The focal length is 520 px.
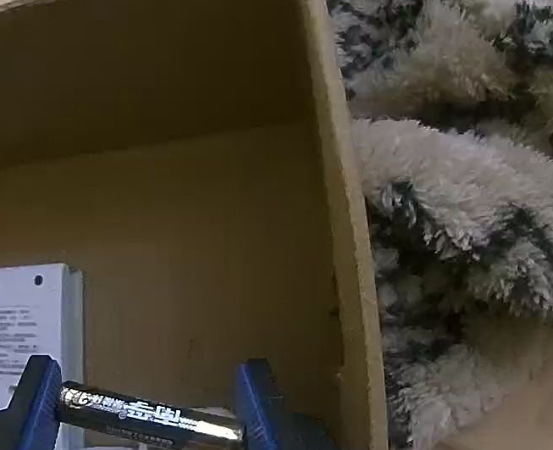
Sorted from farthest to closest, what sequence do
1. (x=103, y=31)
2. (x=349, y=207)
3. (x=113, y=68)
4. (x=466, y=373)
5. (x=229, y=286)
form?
1. (x=229, y=286)
2. (x=466, y=373)
3. (x=113, y=68)
4. (x=103, y=31)
5. (x=349, y=207)

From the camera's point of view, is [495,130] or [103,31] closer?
[103,31]

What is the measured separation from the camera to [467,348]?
18.6cm

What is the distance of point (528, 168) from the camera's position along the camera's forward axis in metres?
0.172

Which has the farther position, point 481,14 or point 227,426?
point 481,14

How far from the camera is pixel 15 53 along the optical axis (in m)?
0.141

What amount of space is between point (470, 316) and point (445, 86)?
0.289 feet

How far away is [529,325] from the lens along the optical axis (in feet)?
0.640

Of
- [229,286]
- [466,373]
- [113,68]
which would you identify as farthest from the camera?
[229,286]

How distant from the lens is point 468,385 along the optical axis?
0.586ft

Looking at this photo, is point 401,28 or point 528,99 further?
point 401,28

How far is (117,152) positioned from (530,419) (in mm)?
208

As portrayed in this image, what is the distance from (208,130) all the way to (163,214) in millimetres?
40

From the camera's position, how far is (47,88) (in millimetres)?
164

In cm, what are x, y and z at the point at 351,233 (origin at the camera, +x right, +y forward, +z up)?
(1.5, 10.1, -0.2)

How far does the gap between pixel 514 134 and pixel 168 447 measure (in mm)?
166

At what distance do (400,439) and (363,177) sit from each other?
9.2cm

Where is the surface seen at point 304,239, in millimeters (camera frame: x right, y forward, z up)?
(11, 203, -6)

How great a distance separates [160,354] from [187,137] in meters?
0.091

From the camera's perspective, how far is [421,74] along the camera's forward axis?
0.641 feet

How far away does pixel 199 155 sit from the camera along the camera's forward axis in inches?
8.50

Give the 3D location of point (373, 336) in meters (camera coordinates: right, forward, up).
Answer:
(0.019, 0.095, -0.020)

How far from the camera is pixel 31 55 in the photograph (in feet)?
0.469
